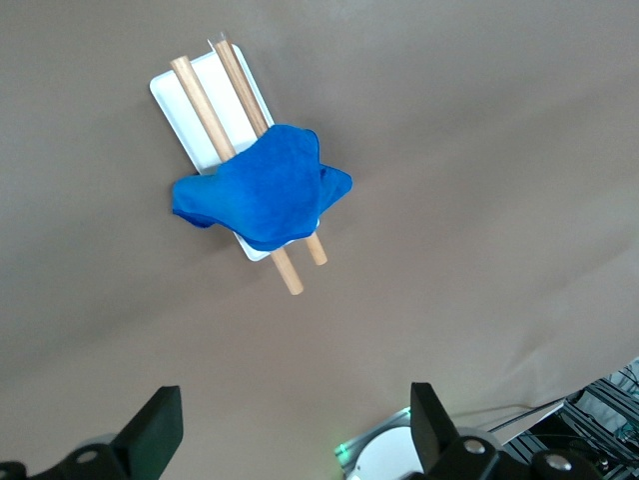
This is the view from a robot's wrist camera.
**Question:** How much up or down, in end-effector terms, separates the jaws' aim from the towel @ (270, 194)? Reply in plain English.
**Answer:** 0.091 m up relative to the gripper axis.

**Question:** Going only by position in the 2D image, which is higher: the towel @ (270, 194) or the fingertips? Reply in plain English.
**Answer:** In the 2D image, the towel @ (270, 194) appears higher than the fingertips.

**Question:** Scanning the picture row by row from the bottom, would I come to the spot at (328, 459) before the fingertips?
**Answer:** Yep.

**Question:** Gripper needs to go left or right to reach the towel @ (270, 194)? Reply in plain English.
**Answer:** That's left.

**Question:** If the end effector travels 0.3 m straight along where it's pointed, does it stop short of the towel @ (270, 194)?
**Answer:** Nope

